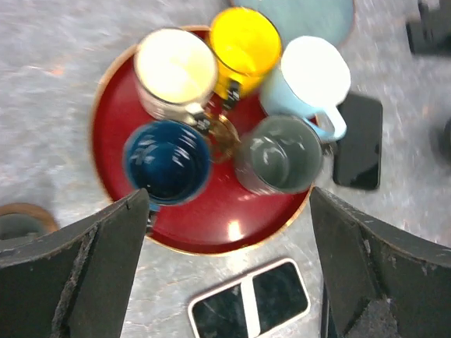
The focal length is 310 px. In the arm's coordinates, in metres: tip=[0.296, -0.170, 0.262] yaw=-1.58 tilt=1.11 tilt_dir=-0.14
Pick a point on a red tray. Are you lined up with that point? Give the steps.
Red tray: pixel (227, 219)
Spot straight below the gripper: (182, 214)
Error right in the picture ~ 0.058 m
Error up in the picture ~ -0.005 m
Picture right, in the arm's axes = (cos(yaw), sin(yaw)) = (cos(-1.58), sin(-1.58)) = (-0.009, -1.000)
Picture up, in the arm's axes = (-sin(yaw), cos(yaw)) = (1.000, -0.009)
Move = error right * picture right + error up * picture up = 0.058 * (-0.009, -1.000) + (-0.005) * (1.000, -0.009) = (-0.006, -0.058) m
Target = tip + move = (0.296, -0.170) + (-0.006, -0.058) = (0.290, -0.228) m
Length of the move = sqrt((-0.006)**2 + (-0.058)**2) = 0.058 m
Lined up (within 0.02 m)? 0.058 >= 0.02, so no
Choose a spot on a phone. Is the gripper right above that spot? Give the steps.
Phone: pixel (242, 310)
Spot straight below the gripper: (182, 214)
Error right in the picture ~ 0.078 m
Error up in the picture ~ -0.119 m
Picture right, in the arm's axes = (cos(yaw), sin(yaw)) = (cos(-1.58), sin(-1.58)) = (-0.009, -1.000)
Picture up, in the arm's axes = (-sin(yaw), cos(yaw)) = (1.000, -0.009)
Move = error right * picture right + error up * picture up = 0.078 * (-0.009, -1.000) + (-0.119) * (1.000, -0.009) = (-0.120, -0.077) m
Target = tip + move = (0.296, -0.170) + (-0.120, -0.077) = (0.176, -0.247) m
Length of the move = sqrt((-0.120)**2 + (-0.077)**2) = 0.143 m
Lined up (within 0.02 m)? 0.143 >= 0.02, so no
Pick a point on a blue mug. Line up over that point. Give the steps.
Blue mug: pixel (307, 86)
Spot straight below the gripper: (182, 214)
Error right in the picture ~ 0.122 m
Error up in the picture ~ 0.134 m
Picture right, in the arm's axes = (cos(yaw), sin(yaw)) = (cos(-1.58), sin(-1.58)) = (-0.009, -1.000)
Picture up, in the arm's axes = (-sin(yaw), cos(yaw)) = (1.000, -0.009)
Move = error right * picture right + error up * picture up = 0.122 * (-0.009, -1.000) + 0.134 * (1.000, -0.009) = (0.133, -0.123) m
Target = tip + move = (0.296, -0.170) + (0.133, -0.123) = (0.429, -0.293) m
Length of the move = sqrt(0.133**2 + (-0.123)**2) = 0.181 m
Lined up to begin with (within 0.02 m)? 0.181 >= 0.02, so no
